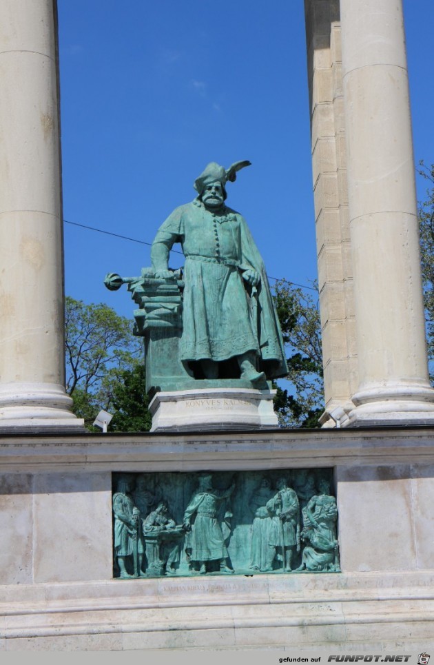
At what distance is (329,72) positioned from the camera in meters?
24.5

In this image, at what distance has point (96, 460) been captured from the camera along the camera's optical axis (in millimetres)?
18078

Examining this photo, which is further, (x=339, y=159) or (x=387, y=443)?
(x=339, y=159)

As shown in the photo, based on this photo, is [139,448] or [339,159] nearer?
[139,448]

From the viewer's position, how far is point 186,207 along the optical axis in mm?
21922

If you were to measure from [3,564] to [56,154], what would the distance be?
6930 mm

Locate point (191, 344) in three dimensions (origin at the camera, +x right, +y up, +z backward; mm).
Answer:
(-440, -217, -20703)

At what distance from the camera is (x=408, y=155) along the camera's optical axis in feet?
67.1

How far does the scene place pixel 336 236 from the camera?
2414cm

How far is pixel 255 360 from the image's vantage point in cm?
2106

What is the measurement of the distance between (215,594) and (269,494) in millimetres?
1803

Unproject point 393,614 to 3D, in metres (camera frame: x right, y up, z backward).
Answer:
(2.65, -4.22, -17.72)

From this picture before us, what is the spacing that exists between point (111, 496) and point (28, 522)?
131 centimetres

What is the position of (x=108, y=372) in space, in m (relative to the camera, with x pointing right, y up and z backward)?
(-5.77, -2.13, -62.94)

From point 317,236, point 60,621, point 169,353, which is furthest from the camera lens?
point 317,236

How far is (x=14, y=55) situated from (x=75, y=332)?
150ft

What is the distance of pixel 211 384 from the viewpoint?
20.4 m

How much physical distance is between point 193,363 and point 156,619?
5221 mm

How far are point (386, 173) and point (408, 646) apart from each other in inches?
308

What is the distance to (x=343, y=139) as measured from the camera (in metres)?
24.1

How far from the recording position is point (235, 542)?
18578mm

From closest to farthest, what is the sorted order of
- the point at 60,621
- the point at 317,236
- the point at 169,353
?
the point at 60,621, the point at 169,353, the point at 317,236
